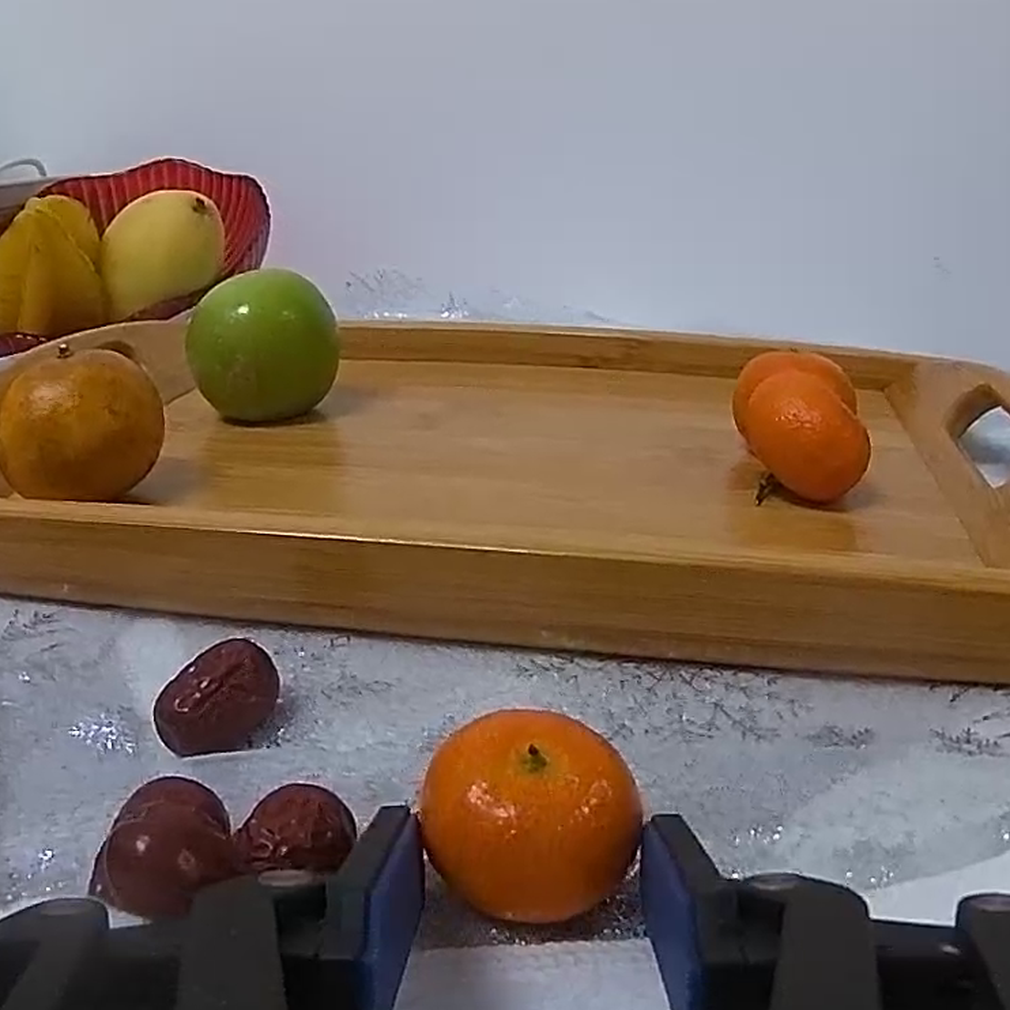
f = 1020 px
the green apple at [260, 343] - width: 0.058 m
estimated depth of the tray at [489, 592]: 0.230 m
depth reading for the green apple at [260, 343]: 0.350 m
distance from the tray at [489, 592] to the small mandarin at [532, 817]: 0.102 m
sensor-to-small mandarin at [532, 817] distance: 0.132 m
